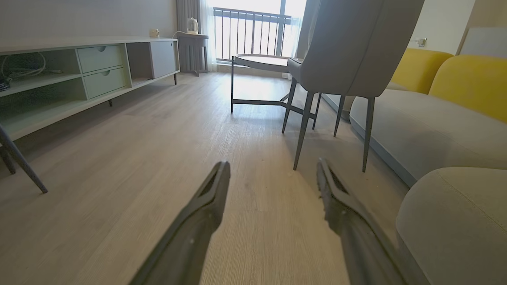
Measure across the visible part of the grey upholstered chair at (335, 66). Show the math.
Real size: about 41.3 cm
Edge pixels: (306, 54), (385, 87)
Size in pixels = sqrt((385 - 306)^2 + (87 - 54)^2) = 86 px
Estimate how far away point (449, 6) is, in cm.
209.2
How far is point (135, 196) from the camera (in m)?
0.858
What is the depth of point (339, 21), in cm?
84.1
